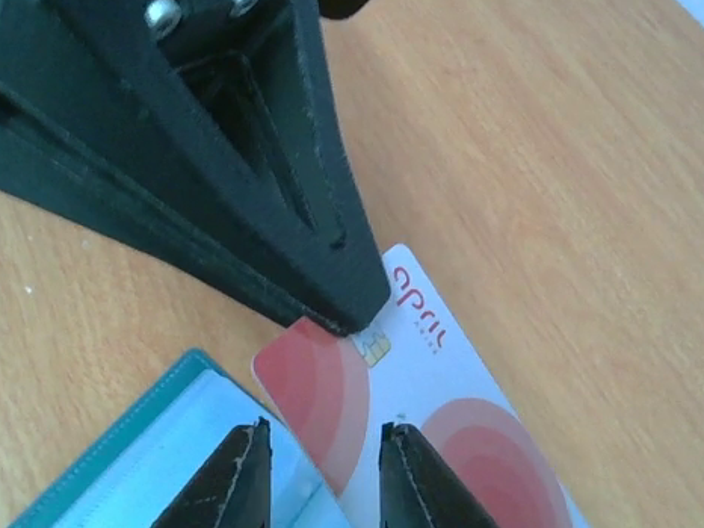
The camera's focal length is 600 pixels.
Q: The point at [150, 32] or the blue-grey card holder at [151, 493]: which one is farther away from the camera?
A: The blue-grey card holder at [151, 493] is more distant.
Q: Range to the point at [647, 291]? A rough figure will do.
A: 38 cm.
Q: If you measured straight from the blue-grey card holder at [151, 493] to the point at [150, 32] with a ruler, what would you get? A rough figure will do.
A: 20 cm
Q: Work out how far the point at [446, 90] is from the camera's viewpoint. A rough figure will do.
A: 42 cm, roughly.
